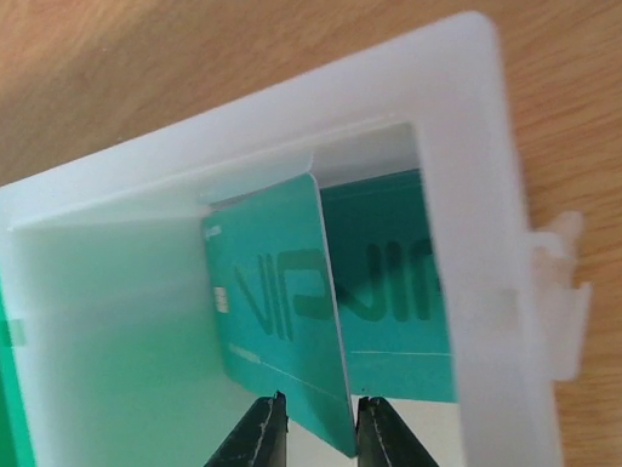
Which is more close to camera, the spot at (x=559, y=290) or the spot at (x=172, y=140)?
the spot at (x=172, y=140)
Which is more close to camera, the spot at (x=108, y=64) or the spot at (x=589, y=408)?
the spot at (x=589, y=408)
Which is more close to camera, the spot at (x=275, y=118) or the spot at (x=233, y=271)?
the spot at (x=275, y=118)
